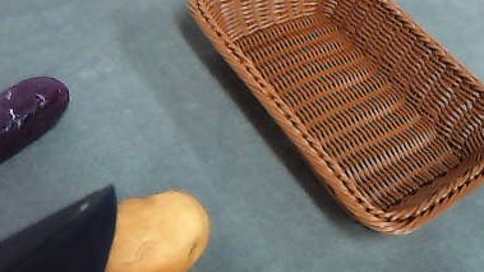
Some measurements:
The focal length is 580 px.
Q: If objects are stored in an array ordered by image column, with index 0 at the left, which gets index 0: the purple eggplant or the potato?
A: the purple eggplant
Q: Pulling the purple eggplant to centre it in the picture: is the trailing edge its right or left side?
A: left
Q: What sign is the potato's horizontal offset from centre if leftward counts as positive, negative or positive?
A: positive
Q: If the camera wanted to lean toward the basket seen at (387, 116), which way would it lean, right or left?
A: right
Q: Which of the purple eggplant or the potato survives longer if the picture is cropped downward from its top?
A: the potato
